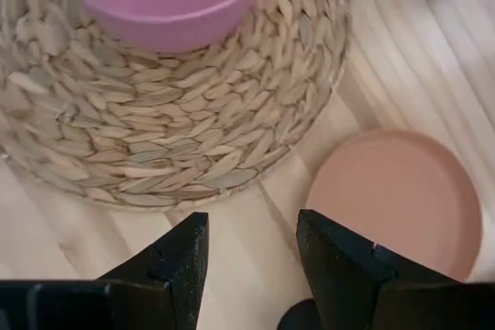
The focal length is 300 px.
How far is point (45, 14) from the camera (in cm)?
24.1
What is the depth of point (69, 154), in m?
0.250
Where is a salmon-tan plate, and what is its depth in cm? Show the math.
Position in the image: (396, 198)
Endpoints: (331, 155), (482, 228)
Size in pixels = sqrt((482 - 331)^2 + (228 - 155)^2) = 168 px
Physical size ≈ 17.5 cm
Depth = focal length * physical size / size in pixels = 300 * 17.5 / 168 = 31.2 cm
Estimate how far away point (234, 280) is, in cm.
27.2
